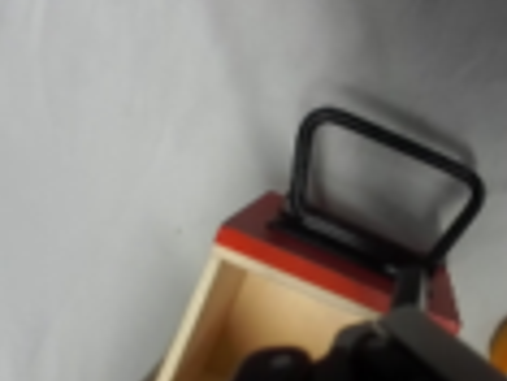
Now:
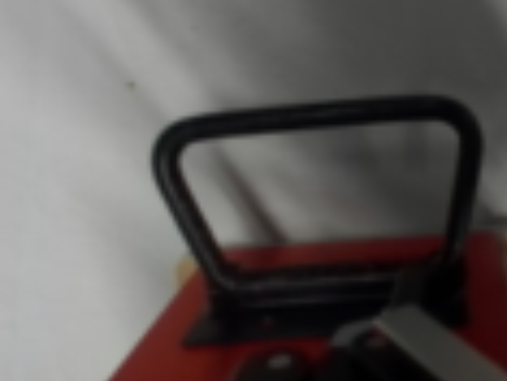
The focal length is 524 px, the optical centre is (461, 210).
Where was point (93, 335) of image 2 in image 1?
[84, 378]
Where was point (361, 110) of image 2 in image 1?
moved
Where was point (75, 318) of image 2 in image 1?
[77, 364]
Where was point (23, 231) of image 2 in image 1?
[68, 301]
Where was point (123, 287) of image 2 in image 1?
[119, 352]
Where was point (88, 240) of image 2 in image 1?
[109, 317]
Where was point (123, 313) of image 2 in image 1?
[112, 369]
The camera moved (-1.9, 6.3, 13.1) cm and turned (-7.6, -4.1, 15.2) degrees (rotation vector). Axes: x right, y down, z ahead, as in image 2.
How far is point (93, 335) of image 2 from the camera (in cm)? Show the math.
Same point in image 1: (84, 378)
Lens distortion: small
With the camera's turn undone = (84, 378) rotated by (7.6, 4.1, -15.2) degrees = (195, 379)
Parallax in x = 195 − 93 = 102 px
Pixels from centre = 195 − 461 = -266 px
Depth = (focal length × move right − pixels from centre × move ahead) ÷ parallax = (524 × (-1.9) − (-266) × 13.1) ÷ 102 = (-995.6 − (-3484.6)) ÷ 102 = 2489 ÷ 102 = 24.4 cm
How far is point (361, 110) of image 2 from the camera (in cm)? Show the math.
Same point in image 1: it moved, so can't triangulate
Estimated depth ≈ 14.8 cm
